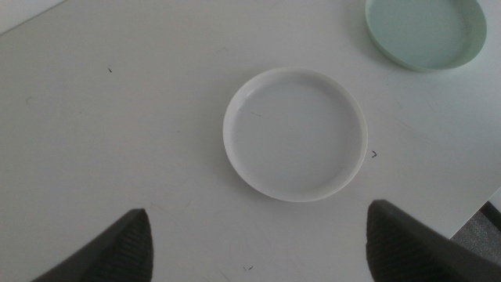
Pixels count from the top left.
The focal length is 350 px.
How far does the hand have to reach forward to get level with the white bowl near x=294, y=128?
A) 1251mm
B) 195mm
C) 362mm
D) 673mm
C)
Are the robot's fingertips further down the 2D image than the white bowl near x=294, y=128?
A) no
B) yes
B)
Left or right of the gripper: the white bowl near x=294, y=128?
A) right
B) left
A)
